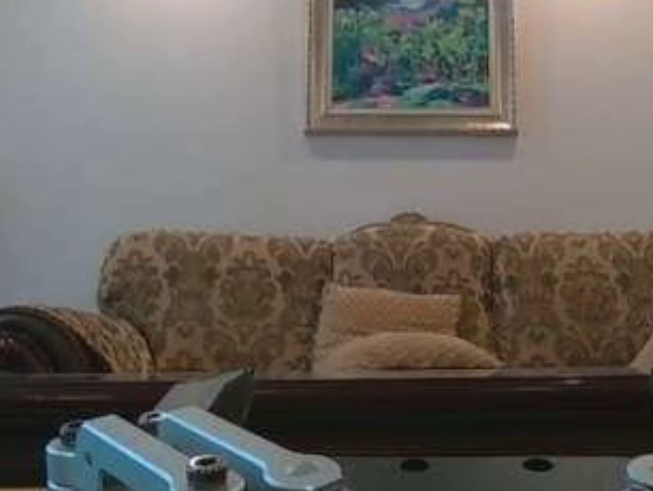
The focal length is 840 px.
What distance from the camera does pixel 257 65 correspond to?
322.2cm

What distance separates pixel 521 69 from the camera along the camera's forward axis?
3.158 meters

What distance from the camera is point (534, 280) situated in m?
2.718

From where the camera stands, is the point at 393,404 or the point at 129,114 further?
the point at 129,114

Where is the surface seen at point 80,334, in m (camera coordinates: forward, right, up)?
(2.221, -0.622, -0.223)

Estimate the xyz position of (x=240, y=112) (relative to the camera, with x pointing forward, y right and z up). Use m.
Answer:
(3.197, -0.323, 0.507)

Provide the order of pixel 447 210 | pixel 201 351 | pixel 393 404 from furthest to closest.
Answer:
1. pixel 447 210
2. pixel 201 351
3. pixel 393 404

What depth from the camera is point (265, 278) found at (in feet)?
9.149

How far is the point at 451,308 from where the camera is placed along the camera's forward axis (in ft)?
8.802

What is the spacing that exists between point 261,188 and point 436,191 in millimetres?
651

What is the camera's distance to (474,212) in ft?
10.135

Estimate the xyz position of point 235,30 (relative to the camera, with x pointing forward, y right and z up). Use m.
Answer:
(3.248, -0.348, 0.832)

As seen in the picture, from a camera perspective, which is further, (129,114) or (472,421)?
(129,114)

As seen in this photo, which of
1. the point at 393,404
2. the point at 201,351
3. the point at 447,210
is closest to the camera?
the point at 393,404

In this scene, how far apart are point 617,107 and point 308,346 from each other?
1.508 metres

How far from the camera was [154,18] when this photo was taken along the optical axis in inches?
128.88

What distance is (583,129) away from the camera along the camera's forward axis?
10.203ft

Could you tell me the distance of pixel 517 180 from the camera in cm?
309.7

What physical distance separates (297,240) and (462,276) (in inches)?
22.31

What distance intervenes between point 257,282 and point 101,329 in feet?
1.845

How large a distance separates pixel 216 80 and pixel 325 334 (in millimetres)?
1157

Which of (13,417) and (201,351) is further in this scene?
(201,351)

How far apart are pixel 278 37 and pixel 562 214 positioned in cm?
128.2
